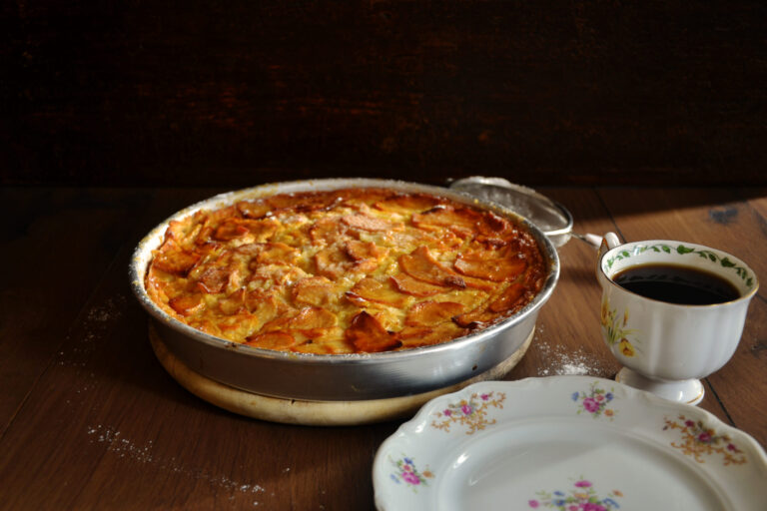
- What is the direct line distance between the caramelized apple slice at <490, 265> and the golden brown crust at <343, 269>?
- 96 millimeters
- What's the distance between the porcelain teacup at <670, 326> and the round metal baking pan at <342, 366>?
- 174 millimeters
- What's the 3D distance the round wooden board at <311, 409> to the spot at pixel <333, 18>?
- 413 millimeters
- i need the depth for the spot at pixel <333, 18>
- 921 millimeters
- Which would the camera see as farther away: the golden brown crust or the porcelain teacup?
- the golden brown crust
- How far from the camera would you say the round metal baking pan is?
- 598 millimeters
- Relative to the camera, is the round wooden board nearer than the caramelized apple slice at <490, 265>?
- yes
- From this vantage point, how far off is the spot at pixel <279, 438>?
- 619 millimeters
